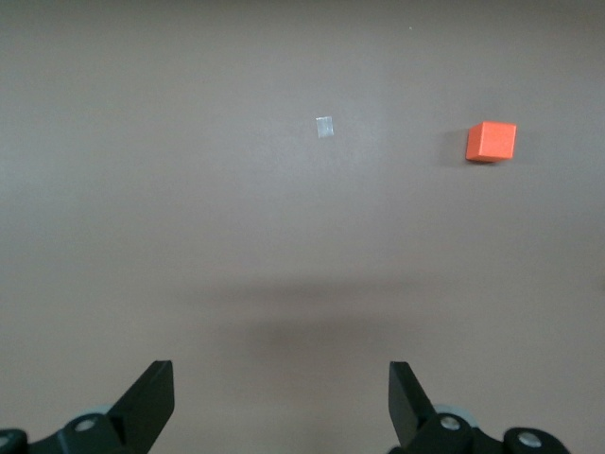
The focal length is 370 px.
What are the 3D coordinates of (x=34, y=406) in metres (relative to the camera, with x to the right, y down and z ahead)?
(-0.463, 0.299, 0.621)

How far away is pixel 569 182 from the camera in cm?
56.8

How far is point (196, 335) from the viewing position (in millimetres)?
603

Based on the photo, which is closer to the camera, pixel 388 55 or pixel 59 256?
pixel 388 55

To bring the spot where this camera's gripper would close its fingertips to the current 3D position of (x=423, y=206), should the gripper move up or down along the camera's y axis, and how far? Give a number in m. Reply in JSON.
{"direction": "up", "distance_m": 0.100}

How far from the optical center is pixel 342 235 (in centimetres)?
58.3

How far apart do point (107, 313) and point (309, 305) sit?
33.6 centimetres

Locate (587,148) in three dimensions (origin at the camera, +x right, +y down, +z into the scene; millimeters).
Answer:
(436, -127, 562)

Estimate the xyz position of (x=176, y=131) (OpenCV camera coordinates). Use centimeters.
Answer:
(-20.3, -15.5, 57.3)

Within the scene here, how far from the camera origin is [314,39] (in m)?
0.556

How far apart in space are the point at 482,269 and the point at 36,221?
0.725 meters

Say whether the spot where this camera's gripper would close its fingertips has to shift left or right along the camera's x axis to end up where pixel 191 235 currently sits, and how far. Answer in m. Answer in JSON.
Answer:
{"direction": "left", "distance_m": 0.173}

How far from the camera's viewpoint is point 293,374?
60.6 cm

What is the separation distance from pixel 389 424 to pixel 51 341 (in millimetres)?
585

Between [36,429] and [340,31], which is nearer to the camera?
[340,31]

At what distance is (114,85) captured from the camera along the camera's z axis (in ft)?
1.864

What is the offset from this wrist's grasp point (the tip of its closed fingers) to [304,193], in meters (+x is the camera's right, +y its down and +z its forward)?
(0.009, -0.121, 0.414)

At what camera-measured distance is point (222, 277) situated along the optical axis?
59.3 cm

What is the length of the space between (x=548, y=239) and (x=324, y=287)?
36.4 cm

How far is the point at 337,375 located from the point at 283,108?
0.438 meters

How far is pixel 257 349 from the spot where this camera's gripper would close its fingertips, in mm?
464

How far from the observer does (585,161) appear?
1.850ft

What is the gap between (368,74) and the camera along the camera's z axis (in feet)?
1.833

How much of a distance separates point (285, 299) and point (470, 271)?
29.9cm
